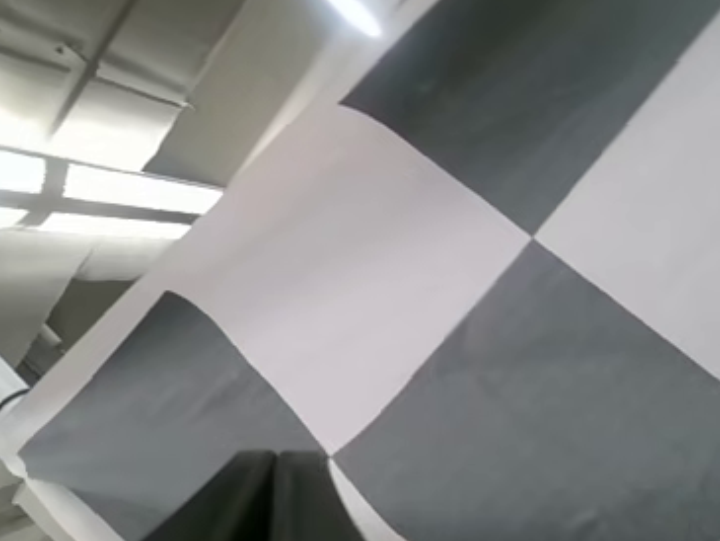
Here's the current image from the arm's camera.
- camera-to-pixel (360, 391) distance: 40.2 cm.
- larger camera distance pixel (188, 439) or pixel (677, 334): Pixel (188, 439).
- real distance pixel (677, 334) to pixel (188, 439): 26.9 cm.
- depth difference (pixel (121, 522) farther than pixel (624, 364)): 11.0 cm.
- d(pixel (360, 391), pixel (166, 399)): 12.1 cm.
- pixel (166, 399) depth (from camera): 44.5 cm.
